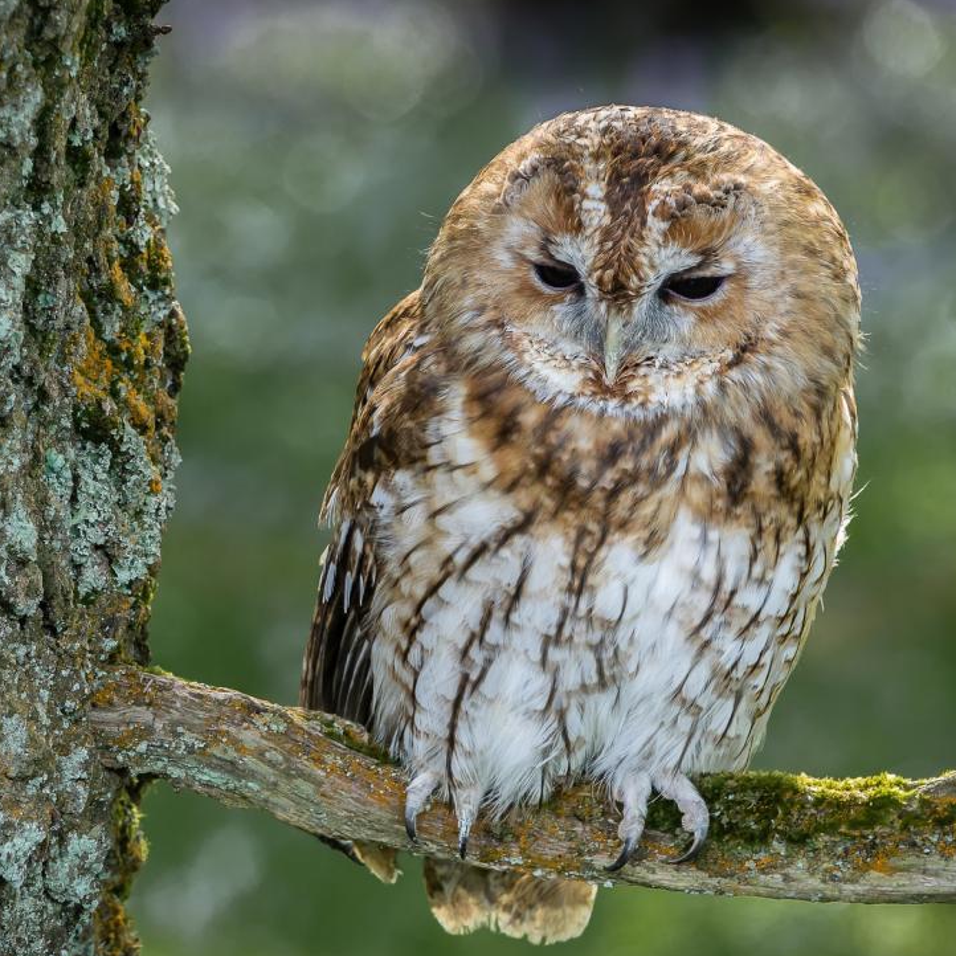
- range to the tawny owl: 998 millimeters
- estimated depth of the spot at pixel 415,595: 1043 millimeters
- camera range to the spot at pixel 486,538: 1012 millimeters
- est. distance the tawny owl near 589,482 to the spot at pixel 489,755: 125 millimeters
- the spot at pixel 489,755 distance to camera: 1027 millimeters
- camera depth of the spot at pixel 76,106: 881 millimeters
